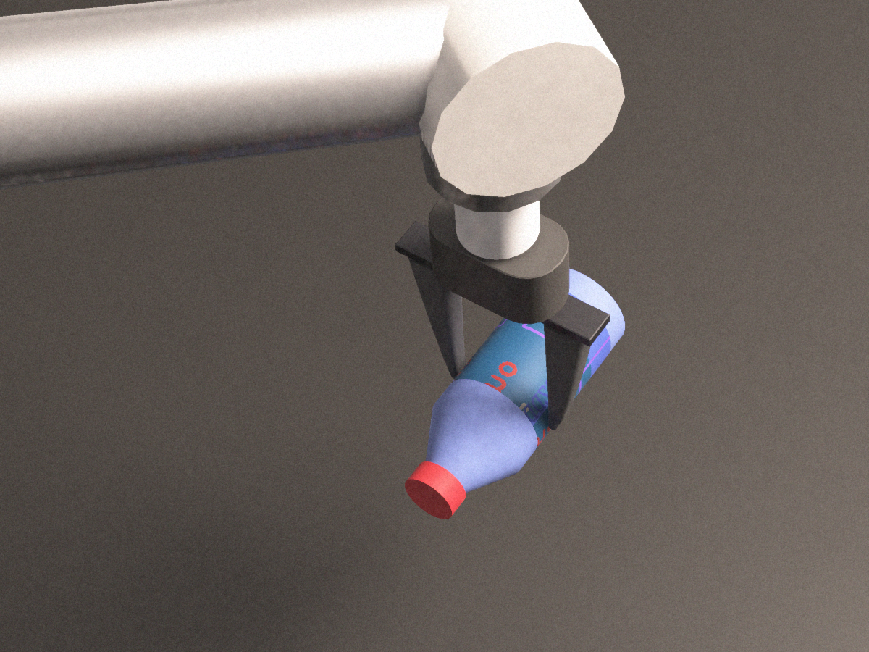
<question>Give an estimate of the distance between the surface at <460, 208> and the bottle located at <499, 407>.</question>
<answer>146 mm</answer>
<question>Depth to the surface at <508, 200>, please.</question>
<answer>876 mm</answer>
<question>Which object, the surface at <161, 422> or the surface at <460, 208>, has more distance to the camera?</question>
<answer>The surface at <161, 422></answer>
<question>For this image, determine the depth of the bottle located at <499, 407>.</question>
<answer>1021 mm</answer>
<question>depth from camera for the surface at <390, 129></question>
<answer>816 mm</answer>
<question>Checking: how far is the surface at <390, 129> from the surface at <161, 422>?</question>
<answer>551 mm</answer>
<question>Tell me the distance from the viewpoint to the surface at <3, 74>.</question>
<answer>741 mm</answer>
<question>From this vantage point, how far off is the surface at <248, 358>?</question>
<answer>1356 mm</answer>
